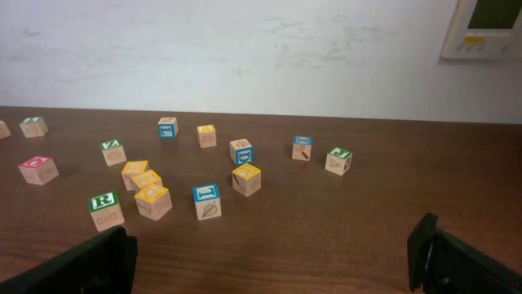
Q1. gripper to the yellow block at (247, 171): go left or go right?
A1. Left.

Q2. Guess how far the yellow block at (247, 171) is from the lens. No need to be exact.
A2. ~374 millimeters.

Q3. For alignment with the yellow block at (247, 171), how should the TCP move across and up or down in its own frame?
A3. Left by 17 millimeters; down by 116 millimeters.

